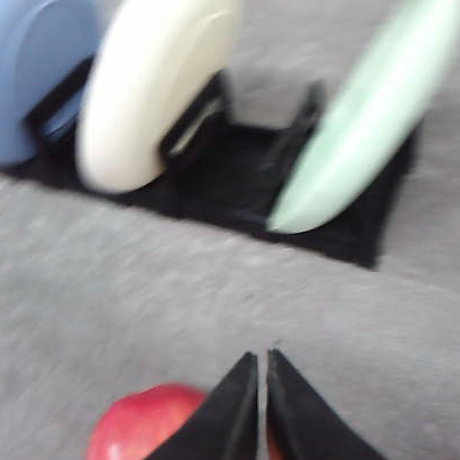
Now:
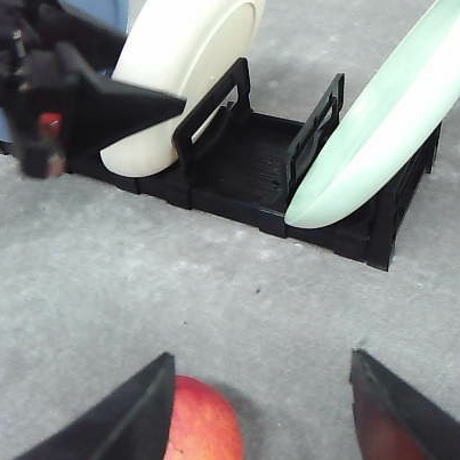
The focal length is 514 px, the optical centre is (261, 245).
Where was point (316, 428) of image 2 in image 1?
hidden
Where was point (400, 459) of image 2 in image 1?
on the gripper
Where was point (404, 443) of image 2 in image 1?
on the gripper
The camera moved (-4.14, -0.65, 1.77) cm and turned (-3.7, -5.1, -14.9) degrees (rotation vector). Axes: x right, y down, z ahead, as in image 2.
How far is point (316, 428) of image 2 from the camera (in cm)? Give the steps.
Same point in image 1: hidden, so can't triangulate
Depth ≈ 30.1 cm
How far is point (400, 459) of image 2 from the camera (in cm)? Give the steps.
Same point in image 1: it moves with the camera, so can't triangulate
Depth ≈ 9.0 cm
